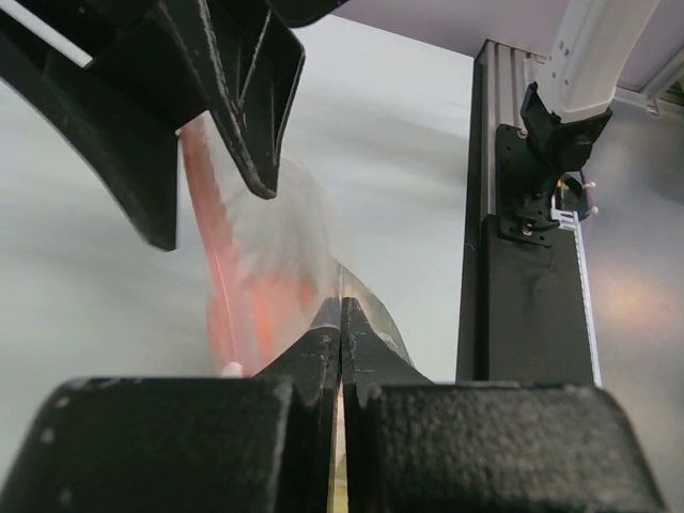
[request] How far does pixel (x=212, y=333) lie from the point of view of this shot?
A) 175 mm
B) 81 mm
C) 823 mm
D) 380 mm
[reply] D) 380 mm
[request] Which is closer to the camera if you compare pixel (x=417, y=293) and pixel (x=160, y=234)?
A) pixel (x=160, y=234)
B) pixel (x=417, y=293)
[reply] A) pixel (x=160, y=234)
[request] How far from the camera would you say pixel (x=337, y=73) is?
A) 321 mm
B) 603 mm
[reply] B) 603 mm
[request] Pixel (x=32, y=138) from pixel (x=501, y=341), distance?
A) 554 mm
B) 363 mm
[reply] A) 554 mm
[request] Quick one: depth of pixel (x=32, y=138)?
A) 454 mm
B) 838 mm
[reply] A) 454 mm
